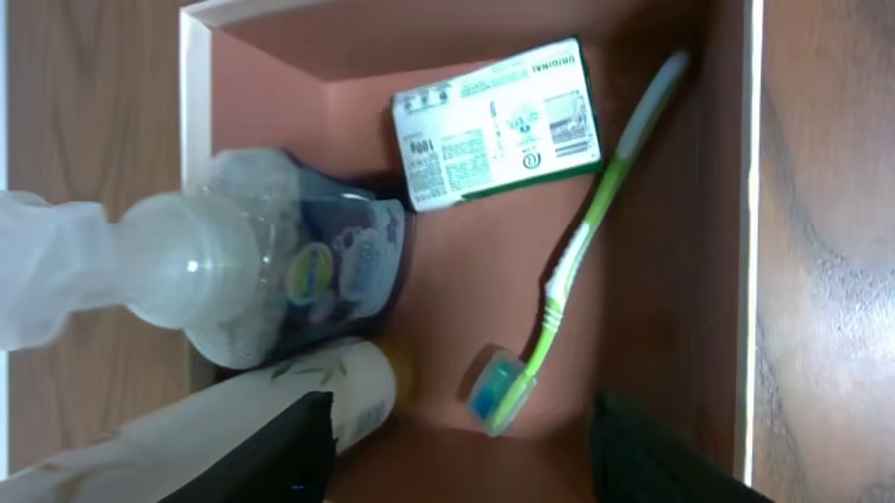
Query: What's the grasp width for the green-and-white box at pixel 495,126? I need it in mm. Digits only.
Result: 53
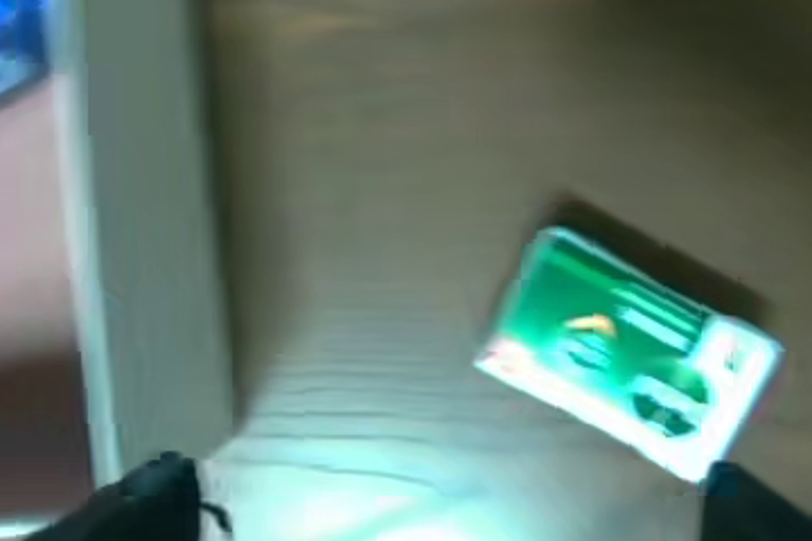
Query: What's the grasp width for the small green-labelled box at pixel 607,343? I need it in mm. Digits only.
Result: 52
